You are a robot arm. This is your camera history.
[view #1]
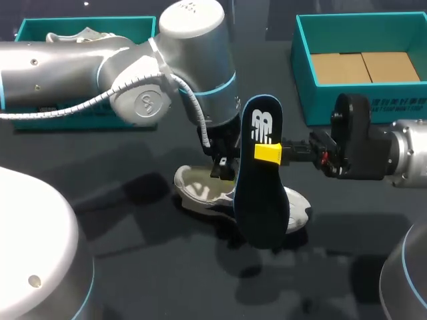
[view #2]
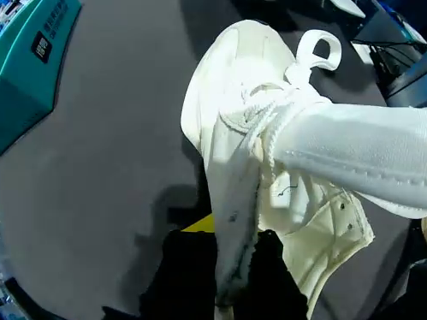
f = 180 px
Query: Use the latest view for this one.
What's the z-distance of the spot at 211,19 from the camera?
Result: ~242 millimetres
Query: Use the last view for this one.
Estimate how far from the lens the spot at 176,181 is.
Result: ~204 millimetres
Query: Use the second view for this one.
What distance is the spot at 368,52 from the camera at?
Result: ~496 millimetres
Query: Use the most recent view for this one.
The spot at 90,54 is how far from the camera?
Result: ~234 millimetres
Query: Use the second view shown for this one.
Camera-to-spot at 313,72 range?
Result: ~226 millimetres
